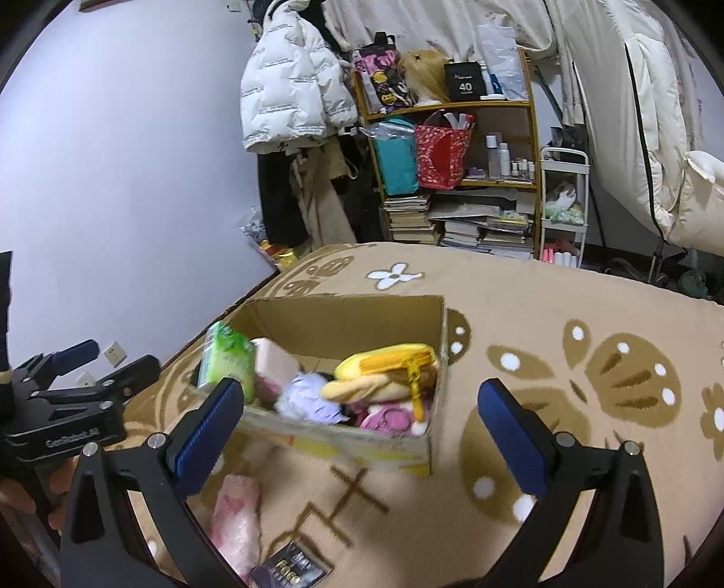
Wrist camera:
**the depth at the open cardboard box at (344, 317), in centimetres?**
31.2cm

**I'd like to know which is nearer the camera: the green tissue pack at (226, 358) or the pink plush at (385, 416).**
The pink plush

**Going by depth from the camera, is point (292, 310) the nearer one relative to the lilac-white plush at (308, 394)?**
Nope

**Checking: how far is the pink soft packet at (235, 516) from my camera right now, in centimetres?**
19.4cm

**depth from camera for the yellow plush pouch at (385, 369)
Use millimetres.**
201mm

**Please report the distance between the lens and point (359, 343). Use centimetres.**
33.5cm

